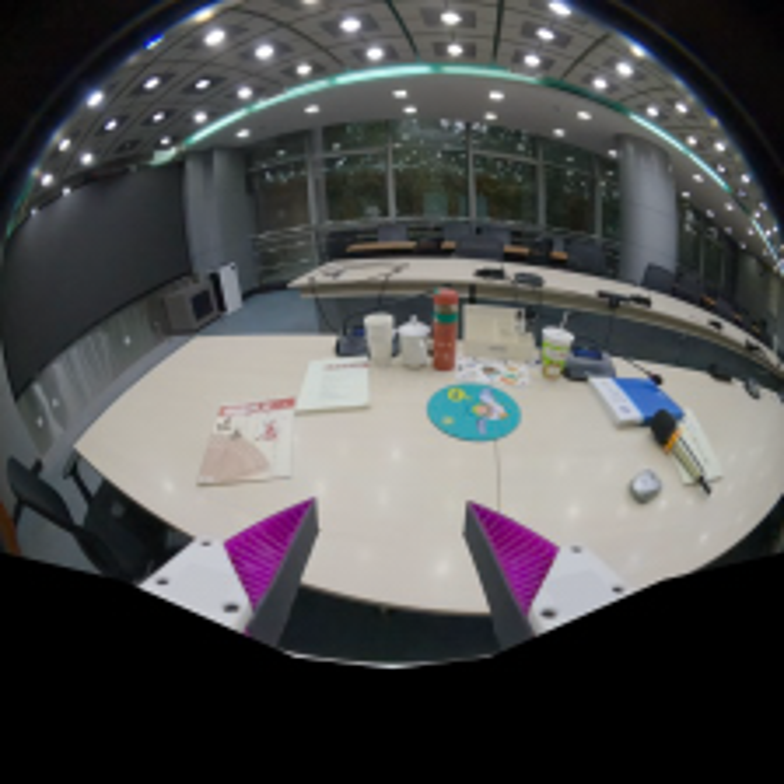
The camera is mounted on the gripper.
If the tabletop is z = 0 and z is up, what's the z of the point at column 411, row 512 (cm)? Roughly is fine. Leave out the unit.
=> 0
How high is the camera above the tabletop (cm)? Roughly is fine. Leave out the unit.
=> 43
